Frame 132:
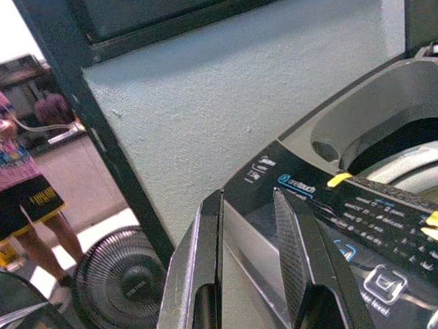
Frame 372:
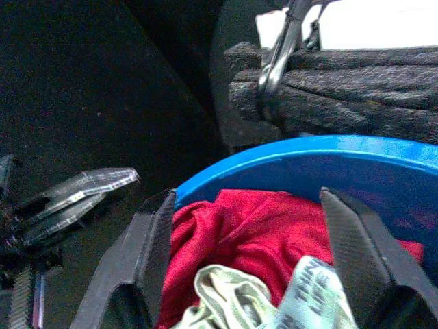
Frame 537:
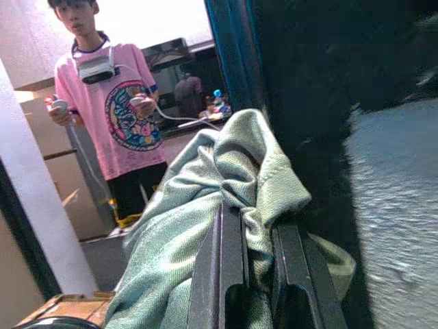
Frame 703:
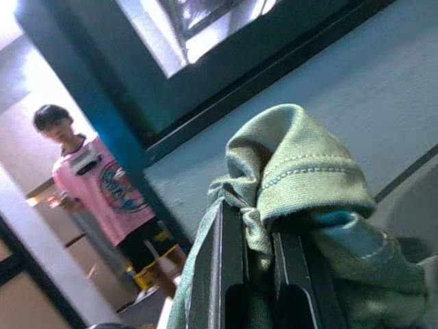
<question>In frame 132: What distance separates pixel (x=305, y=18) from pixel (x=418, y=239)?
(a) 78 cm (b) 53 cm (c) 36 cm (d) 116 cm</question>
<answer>b</answer>
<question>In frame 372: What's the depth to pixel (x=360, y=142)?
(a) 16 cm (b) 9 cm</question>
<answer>a</answer>
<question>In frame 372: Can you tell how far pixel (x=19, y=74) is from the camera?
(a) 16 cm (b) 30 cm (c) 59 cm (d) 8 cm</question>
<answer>b</answer>
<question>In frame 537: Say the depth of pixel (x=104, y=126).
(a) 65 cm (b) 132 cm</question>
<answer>b</answer>
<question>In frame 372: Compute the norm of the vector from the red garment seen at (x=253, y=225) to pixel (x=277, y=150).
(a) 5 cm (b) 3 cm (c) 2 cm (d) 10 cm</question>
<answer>a</answer>
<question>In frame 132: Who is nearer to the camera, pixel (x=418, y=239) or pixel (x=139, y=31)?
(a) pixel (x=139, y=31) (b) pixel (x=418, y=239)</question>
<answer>b</answer>
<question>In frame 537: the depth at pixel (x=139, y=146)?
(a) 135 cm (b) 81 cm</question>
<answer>a</answer>
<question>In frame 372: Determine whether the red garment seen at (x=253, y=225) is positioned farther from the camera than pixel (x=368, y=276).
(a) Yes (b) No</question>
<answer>a</answer>
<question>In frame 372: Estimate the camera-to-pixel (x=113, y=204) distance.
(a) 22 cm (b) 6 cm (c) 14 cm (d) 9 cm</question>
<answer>c</answer>
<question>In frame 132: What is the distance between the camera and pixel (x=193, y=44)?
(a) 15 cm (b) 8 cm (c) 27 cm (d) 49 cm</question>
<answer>d</answer>
